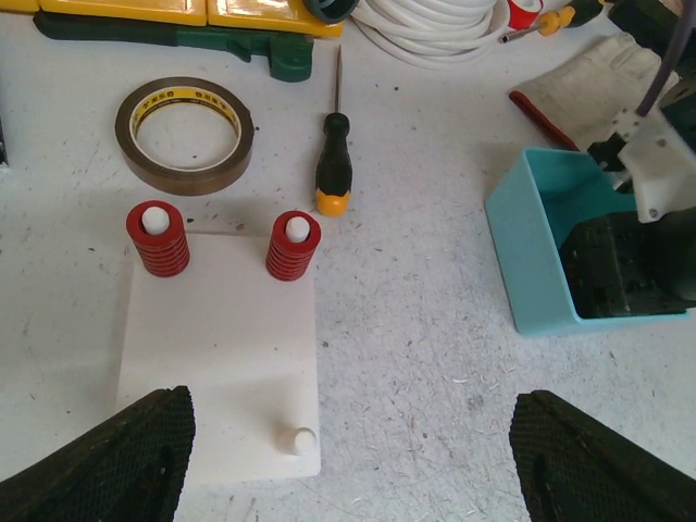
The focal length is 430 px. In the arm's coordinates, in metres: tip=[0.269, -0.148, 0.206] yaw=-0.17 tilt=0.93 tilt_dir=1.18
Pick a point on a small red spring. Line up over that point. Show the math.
Small red spring: at (163, 250)
Where the gripper would land: (287, 445)
Error right in the picture ~ -0.077 m
Error up in the picture ~ 0.101 m
Picture right, in the arm's axes = (cos(yaw), sin(yaw)) = (cos(-0.17), sin(-0.17)) = (0.986, -0.169)
Picture up, in the arm's axes = (-sin(yaw), cos(yaw)) = (0.169, 0.986)
Move = error right * picture right + error up * picture up = -0.077 * (0.986, -0.169) + 0.101 * (0.169, 0.986) = (-0.059, 0.113) m
New position = tip + move = (0.269, -0.148) + (-0.059, 0.113) = (0.210, -0.035) m
Length of the move = sqrt((-0.059)**2 + 0.113**2) = 0.127 m
Lined up to begin with (within 0.02 m)? 0.127 >= 0.02, so no
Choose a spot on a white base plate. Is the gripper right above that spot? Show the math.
White base plate: at (225, 331)
Where the gripper would land: (287, 445)
Error right in the picture ~ -0.039 m
Error up in the picture ~ 0.070 m
Picture right, in the arm's axes = (cos(yaw), sin(yaw)) = (cos(-0.17), sin(-0.17)) = (0.986, -0.169)
Picture up, in the arm's axes = (-sin(yaw), cos(yaw)) = (0.169, 0.986)
Move = error right * picture right + error up * picture up = -0.039 * (0.986, -0.169) + 0.070 * (0.169, 0.986) = (-0.027, 0.076) m
New position = tip + move = (0.269, -0.148) + (-0.027, 0.076) = (0.242, -0.072) m
Length of the move = sqrt((-0.027)**2 + 0.076**2) = 0.081 m
Lined up (within 0.02 m)? 0.081 >= 0.02, so no
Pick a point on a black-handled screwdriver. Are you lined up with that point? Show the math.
Black-handled screwdriver: at (334, 171)
Where the gripper would land: (287, 445)
Error right in the picture ~ 0.026 m
Error up in the picture ~ 0.198 m
Picture right, in the arm's axes = (cos(yaw), sin(yaw)) = (cos(-0.17), sin(-0.17)) = (0.986, -0.169)
Picture up, in the arm's axes = (-sin(yaw), cos(yaw)) = (0.169, 0.986)
Move = error right * picture right + error up * picture up = 0.026 * (0.986, -0.169) + 0.198 * (0.169, 0.986) = (0.059, 0.191) m
New position = tip + move = (0.269, -0.148) + (0.059, 0.191) = (0.328, 0.043) m
Length of the move = sqrt(0.059**2 + 0.191**2) = 0.200 m
Lined up (within 0.02 m)? 0.200 >= 0.02, so no
